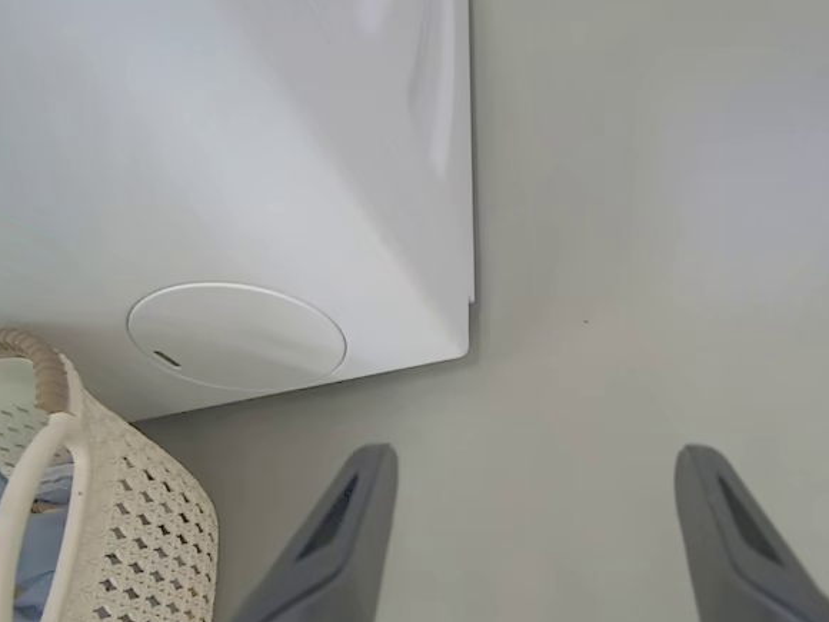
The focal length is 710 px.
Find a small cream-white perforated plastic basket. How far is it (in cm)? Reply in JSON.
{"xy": [149, 554], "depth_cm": 33.0}
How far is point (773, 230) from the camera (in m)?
0.39
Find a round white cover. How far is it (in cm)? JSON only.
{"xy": [236, 336], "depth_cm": 35.6}
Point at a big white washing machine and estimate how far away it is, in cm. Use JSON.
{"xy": [72, 123], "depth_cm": 23.6}
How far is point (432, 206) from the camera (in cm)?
36.4
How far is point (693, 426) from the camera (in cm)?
35.1
